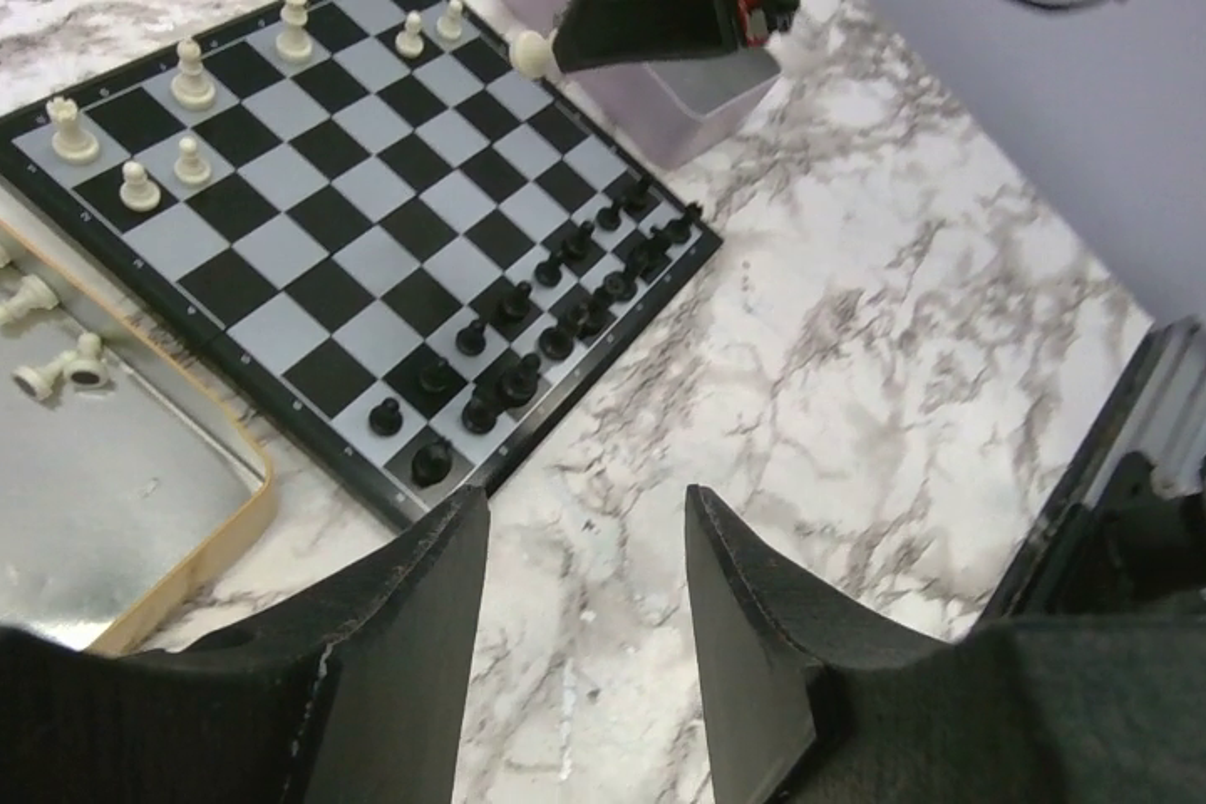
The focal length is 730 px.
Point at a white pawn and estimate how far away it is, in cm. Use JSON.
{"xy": [34, 297], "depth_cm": 31.0}
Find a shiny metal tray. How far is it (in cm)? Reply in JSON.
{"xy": [87, 498], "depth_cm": 29.9}
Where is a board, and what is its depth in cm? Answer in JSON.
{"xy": [417, 168], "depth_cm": 40.8}
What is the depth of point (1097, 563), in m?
0.515
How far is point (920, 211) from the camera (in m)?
0.610
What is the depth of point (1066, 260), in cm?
67.3
